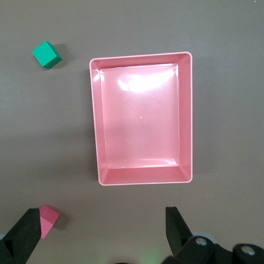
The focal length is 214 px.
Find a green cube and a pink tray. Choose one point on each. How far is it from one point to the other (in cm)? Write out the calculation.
Green cube: at (46, 55), depth ≈ 55.7 cm
Pink tray: at (186, 119), depth ≈ 54.5 cm
Offset in the image plane ≈ 40.1 cm
Depth offset = 55.7 - 54.5 = 1.2 cm
Distance = √(offset in the image plane² + depth offset²) = √(40.1² + 1.2²) = 40.1 cm
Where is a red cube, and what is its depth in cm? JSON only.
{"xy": [46, 219], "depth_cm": 63.9}
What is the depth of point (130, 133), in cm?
62.8
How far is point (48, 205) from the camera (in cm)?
68.8
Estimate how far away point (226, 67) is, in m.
0.577
